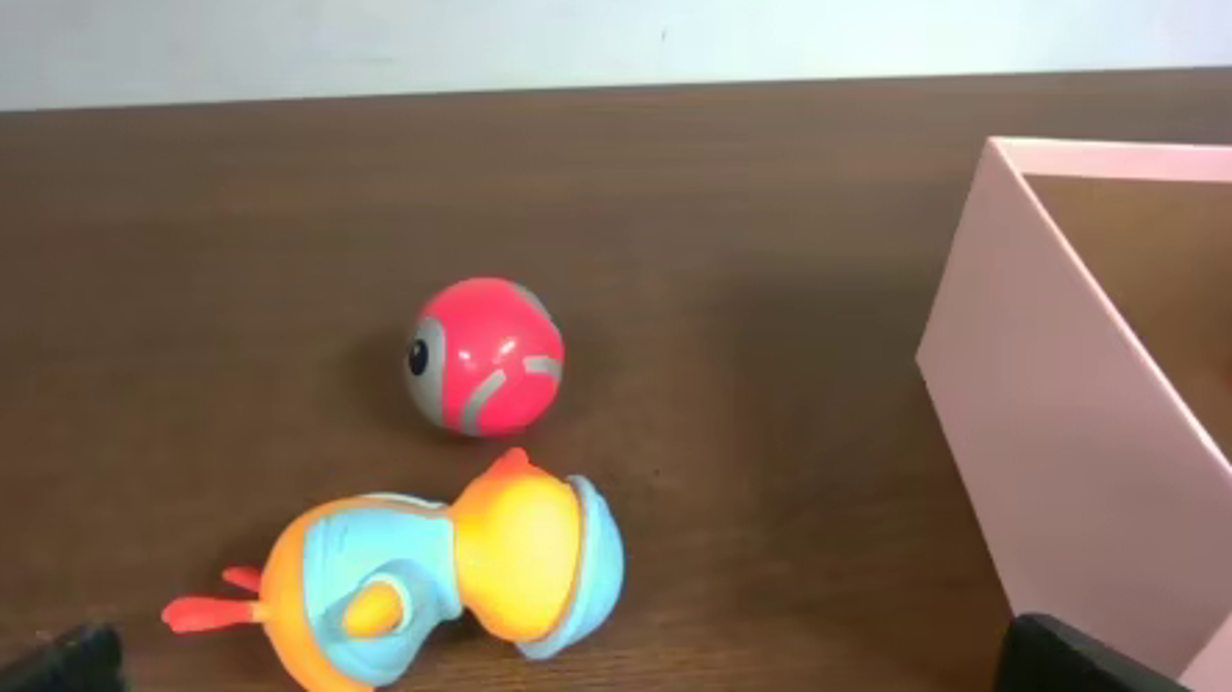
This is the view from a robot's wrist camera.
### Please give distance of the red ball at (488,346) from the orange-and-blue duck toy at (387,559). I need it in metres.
It's about 0.095 metres.

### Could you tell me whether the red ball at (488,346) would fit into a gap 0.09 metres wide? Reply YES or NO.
YES.

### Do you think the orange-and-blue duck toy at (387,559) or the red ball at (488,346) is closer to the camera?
The orange-and-blue duck toy is the nearer one.

